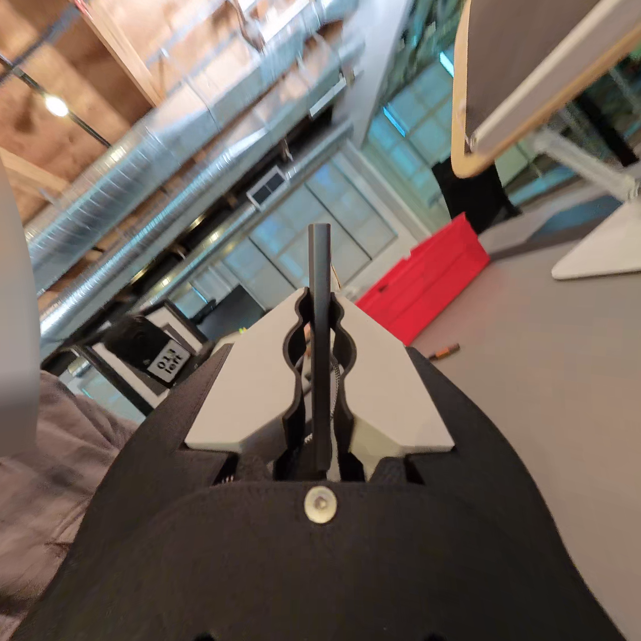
[INFO] the surface at column 133, row 324 distance to camera (m): 0.268
[INFO] distance camera to the surface at column 262, row 386 (m): 0.078
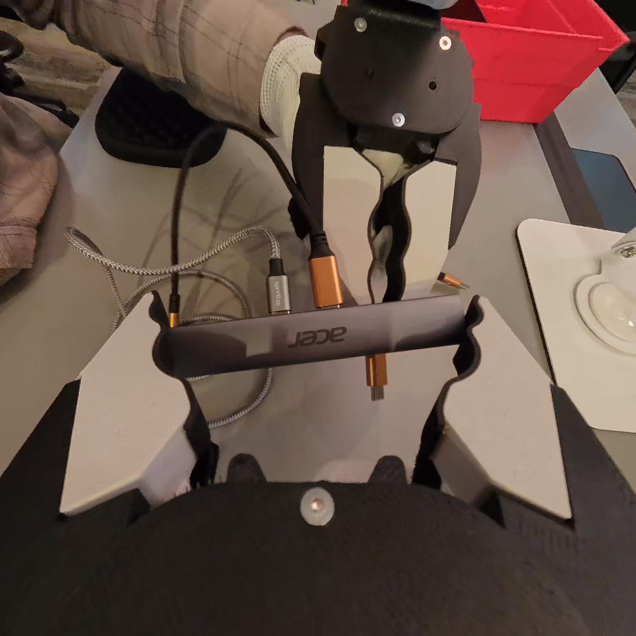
[INFO] the surface at column 26, row 97 distance to camera (m): 1.263
[INFO] distance camera to the surface at column 208, row 620 (m): 0.039
